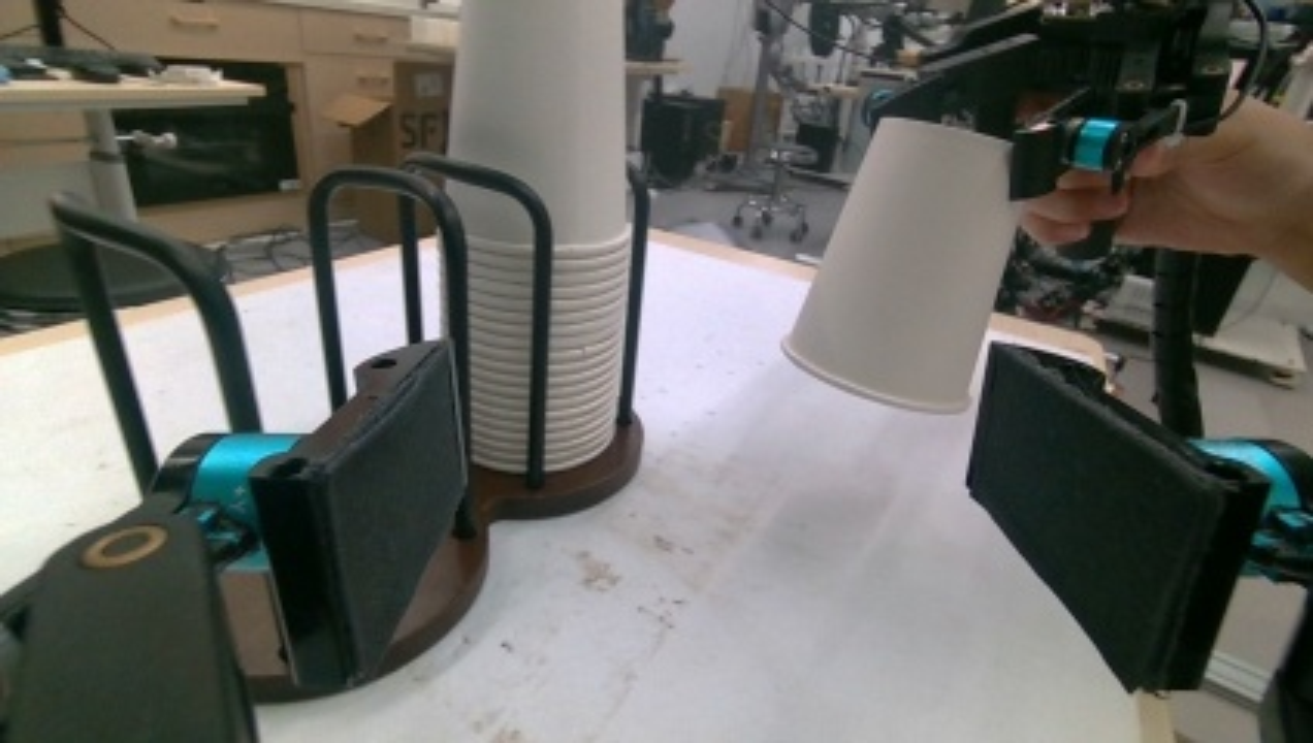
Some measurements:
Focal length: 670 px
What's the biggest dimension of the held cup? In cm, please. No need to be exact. 10
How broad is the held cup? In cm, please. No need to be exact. 6
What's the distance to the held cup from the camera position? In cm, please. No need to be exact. 23
